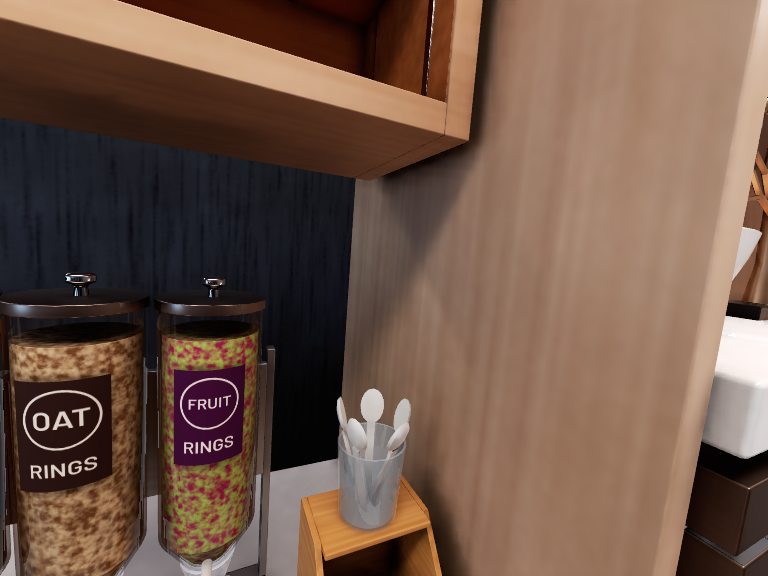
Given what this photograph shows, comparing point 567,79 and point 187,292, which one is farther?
point 187,292

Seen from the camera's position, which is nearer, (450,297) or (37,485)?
(37,485)

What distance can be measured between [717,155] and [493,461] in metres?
0.364

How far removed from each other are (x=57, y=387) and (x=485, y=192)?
49.9cm

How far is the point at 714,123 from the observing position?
0.230 metres

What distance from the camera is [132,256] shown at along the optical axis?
5.368 ft

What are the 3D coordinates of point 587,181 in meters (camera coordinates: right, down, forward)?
(0.188, -0.098, 0.311)

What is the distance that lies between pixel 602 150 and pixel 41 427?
572 mm

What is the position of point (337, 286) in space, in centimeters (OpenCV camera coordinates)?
(-29.0, -0.9, 209.6)

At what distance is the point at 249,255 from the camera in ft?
6.096

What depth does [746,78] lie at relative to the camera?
21.7 centimetres

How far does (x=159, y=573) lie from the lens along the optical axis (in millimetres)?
581

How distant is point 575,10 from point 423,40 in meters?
0.202

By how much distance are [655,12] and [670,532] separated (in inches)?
15.91

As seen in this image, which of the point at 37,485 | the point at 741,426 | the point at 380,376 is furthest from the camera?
the point at 380,376

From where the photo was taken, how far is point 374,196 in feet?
2.492

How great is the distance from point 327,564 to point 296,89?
0.627m

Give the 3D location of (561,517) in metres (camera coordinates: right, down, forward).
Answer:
(0.173, 0.223, 0.327)

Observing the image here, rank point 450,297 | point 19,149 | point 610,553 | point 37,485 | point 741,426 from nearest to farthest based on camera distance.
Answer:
point 741,426, point 610,553, point 37,485, point 450,297, point 19,149

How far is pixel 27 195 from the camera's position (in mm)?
1452

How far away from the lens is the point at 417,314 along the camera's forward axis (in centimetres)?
57.9

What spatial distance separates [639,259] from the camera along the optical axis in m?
0.270

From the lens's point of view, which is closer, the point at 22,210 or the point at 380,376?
the point at 380,376
